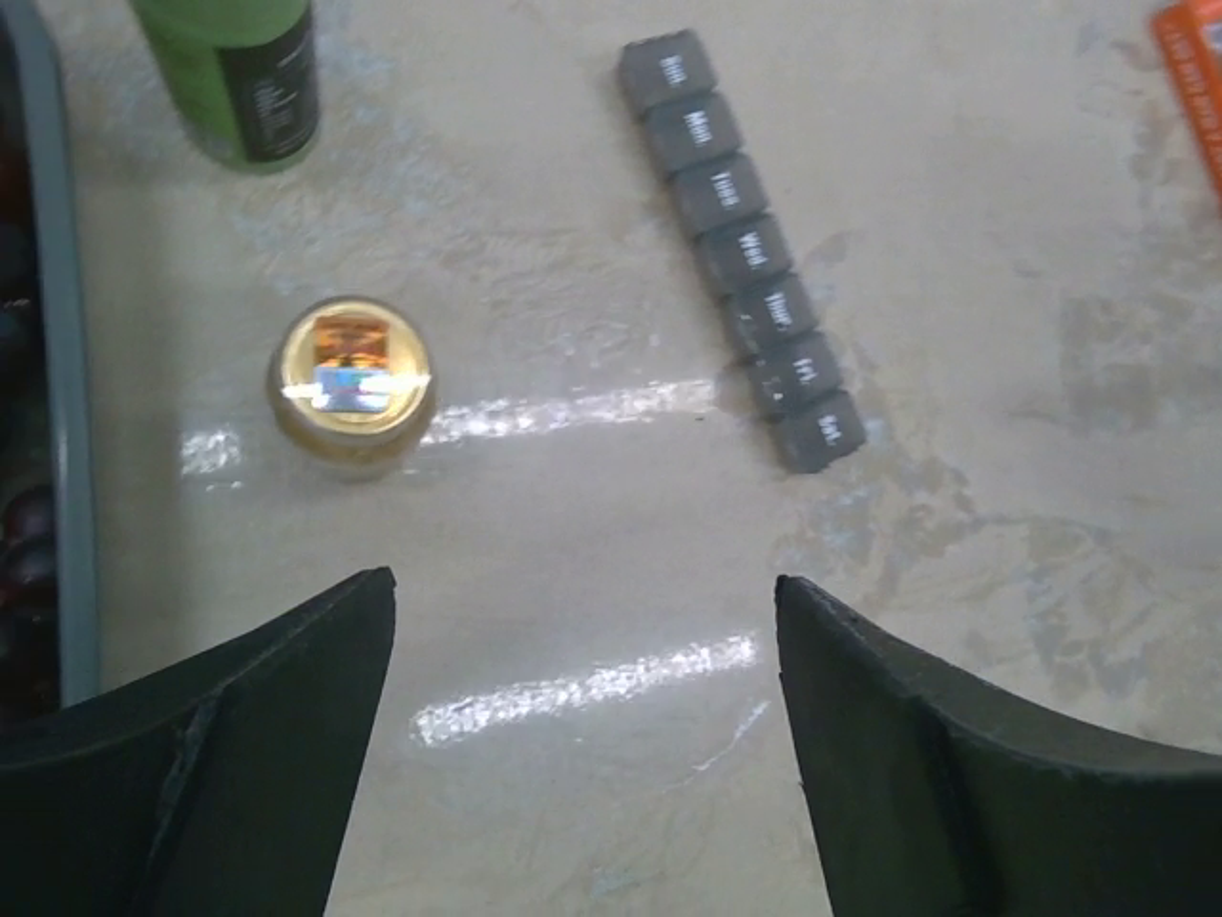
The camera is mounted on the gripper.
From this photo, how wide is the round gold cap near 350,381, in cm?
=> 4.2
